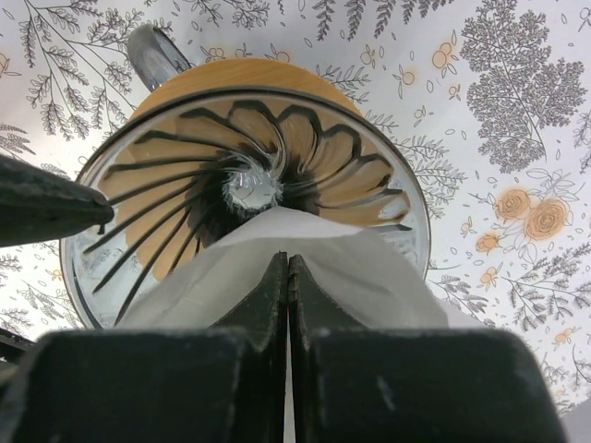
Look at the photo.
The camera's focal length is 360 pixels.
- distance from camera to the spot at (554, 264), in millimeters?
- Maybe 340 millimeters.
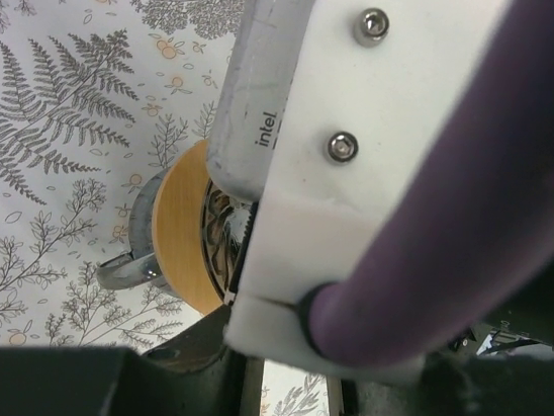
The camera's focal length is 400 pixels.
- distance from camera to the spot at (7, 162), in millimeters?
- Maybe 274 millimeters.
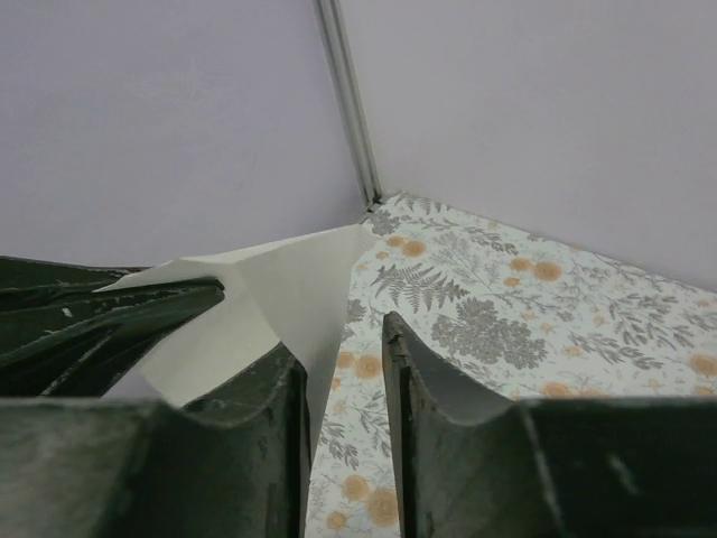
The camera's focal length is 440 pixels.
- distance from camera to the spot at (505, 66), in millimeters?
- Maybe 565 millimeters.
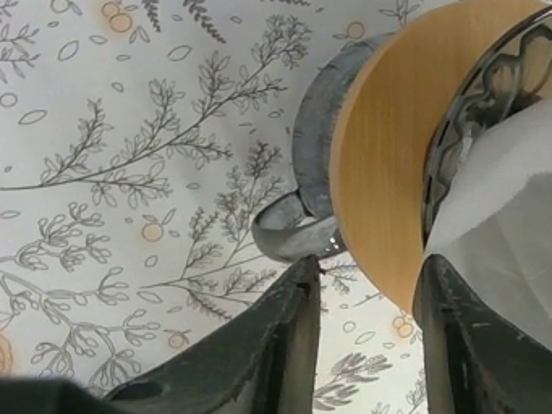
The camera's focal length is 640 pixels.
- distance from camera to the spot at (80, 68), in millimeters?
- Maybe 284 millimeters.
